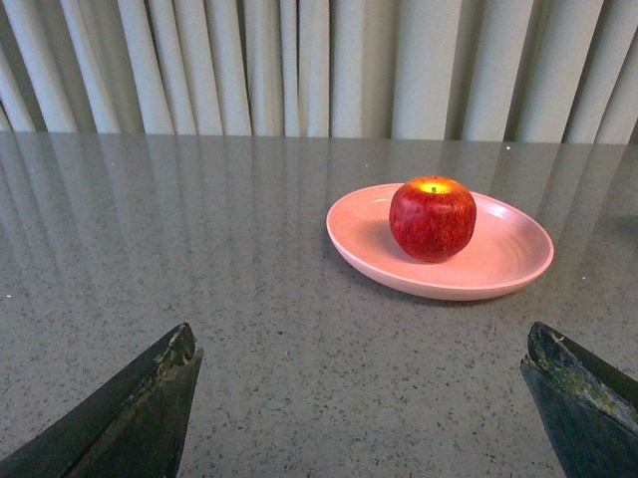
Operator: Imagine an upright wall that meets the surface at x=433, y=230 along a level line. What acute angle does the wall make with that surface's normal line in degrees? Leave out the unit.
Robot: 90
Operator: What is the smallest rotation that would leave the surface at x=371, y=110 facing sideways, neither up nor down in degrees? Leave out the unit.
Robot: 0
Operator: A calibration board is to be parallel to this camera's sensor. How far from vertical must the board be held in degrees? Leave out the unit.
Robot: 28
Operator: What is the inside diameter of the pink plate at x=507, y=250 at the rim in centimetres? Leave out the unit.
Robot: 18.1
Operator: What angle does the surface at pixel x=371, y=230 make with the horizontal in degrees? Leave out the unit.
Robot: 6
